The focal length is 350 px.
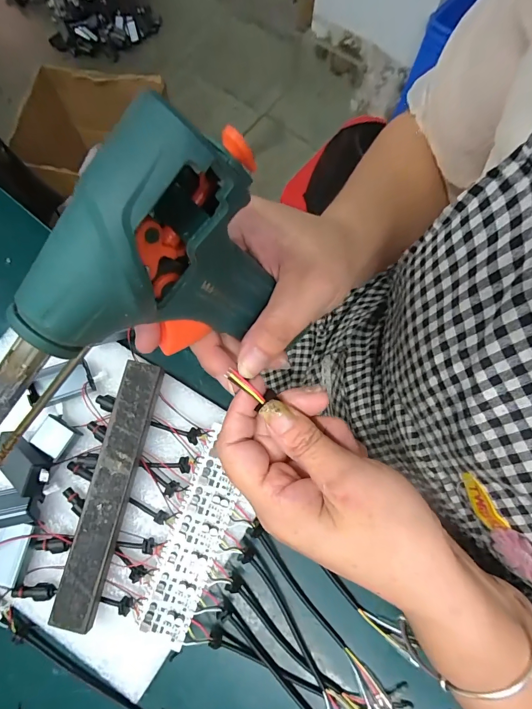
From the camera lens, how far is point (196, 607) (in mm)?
233

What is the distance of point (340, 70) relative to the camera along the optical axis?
1393mm

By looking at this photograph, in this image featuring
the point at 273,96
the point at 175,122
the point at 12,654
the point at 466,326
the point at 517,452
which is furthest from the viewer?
the point at 273,96

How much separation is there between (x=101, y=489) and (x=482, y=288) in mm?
274

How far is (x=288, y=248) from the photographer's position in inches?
7.33

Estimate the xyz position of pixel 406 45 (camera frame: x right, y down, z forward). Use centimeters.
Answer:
(41.2, -89.7, 136.8)

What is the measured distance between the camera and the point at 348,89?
1.395 meters

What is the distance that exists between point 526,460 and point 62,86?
46.07 inches

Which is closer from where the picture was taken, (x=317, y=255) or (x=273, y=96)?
(x=317, y=255)

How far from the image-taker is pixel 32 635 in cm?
22.5

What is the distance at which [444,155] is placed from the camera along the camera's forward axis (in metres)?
0.297

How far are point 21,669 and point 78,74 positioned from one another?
113.6cm

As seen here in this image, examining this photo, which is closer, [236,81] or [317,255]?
[317,255]

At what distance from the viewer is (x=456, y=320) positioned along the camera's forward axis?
0.685ft

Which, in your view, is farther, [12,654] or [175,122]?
[12,654]

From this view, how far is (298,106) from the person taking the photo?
1.433 meters

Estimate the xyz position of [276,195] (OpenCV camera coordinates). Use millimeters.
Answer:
(17, -512, 1392)

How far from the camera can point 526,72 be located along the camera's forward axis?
0.198 metres

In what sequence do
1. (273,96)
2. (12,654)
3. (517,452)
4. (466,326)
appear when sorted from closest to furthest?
(517,452)
(466,326)
(12,654)
(273,96)

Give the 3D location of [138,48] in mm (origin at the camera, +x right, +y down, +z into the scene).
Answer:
(-468, -1015, 1447)

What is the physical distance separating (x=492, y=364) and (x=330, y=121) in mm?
1448

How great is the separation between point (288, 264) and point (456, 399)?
0.120 m

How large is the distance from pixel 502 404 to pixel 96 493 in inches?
10.50
